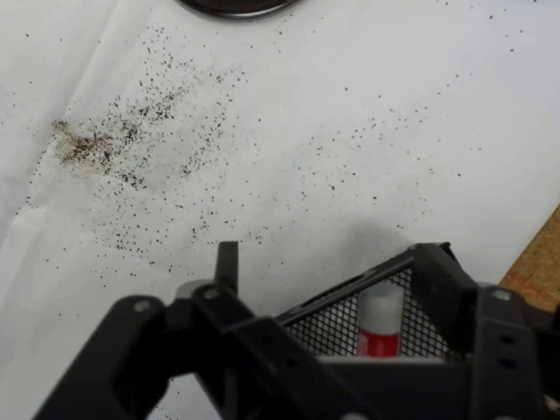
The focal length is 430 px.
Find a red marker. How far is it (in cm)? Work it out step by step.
Pixel: (381, 326)
Edges: (357, 318), (401, 320)
Apparent span = √((401 − 357)² + (320 − 318)²) = 44 px
Physical span ≈ 2.0 cm
Distance from the camera = focal length × physical span / apparent span = 430 × 2.0 / 44 = 19.5 cm
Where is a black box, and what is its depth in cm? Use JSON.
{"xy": [329, 325], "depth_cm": 22.3}
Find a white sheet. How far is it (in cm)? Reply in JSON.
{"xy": [321, 105], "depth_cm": 23.7}
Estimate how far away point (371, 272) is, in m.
0.220
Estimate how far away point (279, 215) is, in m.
0.237
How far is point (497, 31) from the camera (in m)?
0.220
